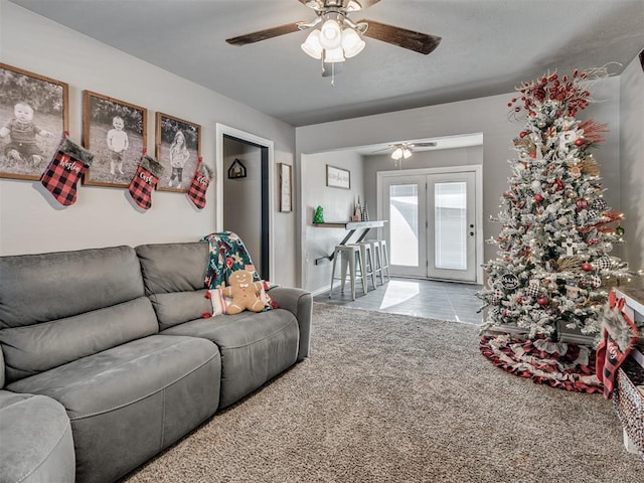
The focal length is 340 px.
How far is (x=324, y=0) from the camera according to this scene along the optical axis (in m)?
1.68

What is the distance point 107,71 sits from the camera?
8.19 feet

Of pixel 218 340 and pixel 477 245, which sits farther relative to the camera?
pixel 477 245

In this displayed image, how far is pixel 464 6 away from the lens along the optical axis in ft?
6.60

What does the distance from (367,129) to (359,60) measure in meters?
1.47

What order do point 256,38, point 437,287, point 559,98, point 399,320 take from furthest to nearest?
point 437,287 > point 399,320 > point 559,98 > point 256,38

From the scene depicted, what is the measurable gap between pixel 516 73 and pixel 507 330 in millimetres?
2403

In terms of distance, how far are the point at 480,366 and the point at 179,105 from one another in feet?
11.1

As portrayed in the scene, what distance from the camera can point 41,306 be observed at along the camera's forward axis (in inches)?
69.0

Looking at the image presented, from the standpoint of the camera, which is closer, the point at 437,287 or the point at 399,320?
the point at 399,320

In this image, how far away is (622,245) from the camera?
2961 mm

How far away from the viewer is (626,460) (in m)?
1.59

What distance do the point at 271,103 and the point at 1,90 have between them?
2.29 m

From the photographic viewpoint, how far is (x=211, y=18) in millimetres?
2141

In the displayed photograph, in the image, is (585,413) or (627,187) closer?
(585,413)

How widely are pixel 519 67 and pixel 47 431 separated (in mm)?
3727

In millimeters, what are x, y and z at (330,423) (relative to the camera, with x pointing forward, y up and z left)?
(1901, -1017, -48)

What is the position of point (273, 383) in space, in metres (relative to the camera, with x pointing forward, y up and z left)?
(2.38, -1.00, 0.34)

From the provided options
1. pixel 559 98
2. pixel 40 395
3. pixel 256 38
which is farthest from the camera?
pixel 559 98

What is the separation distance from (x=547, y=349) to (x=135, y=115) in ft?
12.2

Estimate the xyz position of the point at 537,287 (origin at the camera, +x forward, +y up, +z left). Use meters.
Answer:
(2.56, -0.34, -1.62)

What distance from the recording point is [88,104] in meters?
2.35

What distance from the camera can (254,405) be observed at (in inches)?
82.9
